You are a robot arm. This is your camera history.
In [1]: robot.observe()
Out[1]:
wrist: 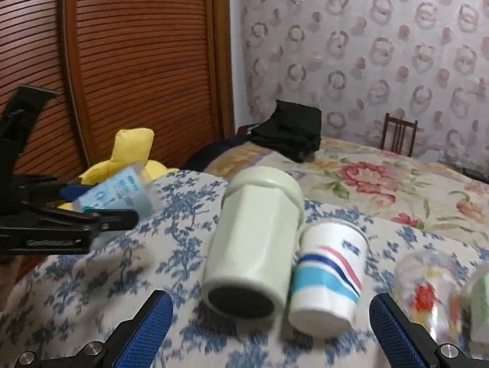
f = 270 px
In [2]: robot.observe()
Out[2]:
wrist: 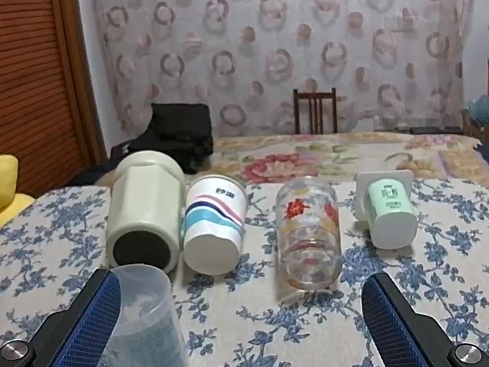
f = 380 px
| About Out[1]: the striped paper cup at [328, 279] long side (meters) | 0.102 |
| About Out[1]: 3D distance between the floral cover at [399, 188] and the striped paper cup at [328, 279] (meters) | 0.905 |
